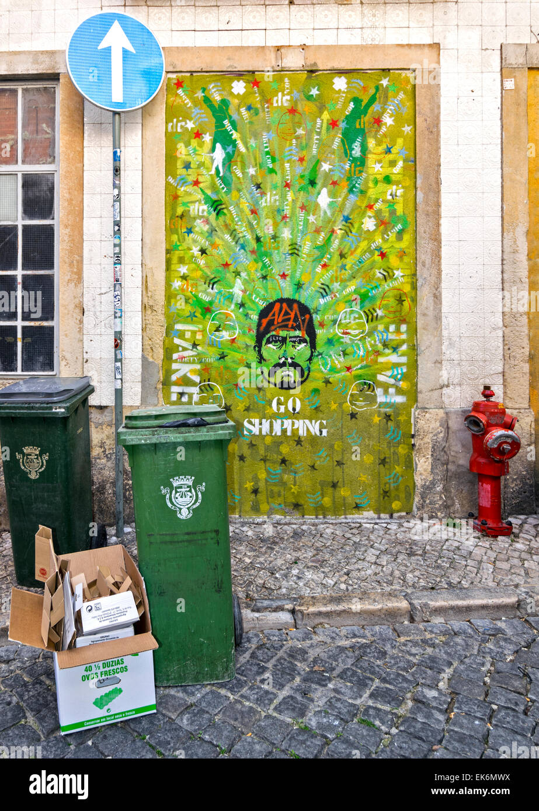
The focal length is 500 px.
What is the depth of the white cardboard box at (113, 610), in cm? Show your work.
Opposite edges: (81, 619), (136, 606)
Real size ≈ 27.6 cm
Size in pixels = √((136 − 81)² + (619 − 606)²) = 57 px
Distance from the camera = focal length × real size ÷ size in pixels = 500 × 27.6 ÷ 57 = 242.1 cm
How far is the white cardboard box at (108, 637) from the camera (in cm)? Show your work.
Opposite edges: (74, 642), (134, 630)
Real size ≈ 29.1 cm
Size in pixels = √((134 − 74)² + (642 − 630)²) = 61 px
Distance from the camera = focal length × real size ÷ size in pixels = 500 × 29.1 ÷ 61 = 238.5 cm
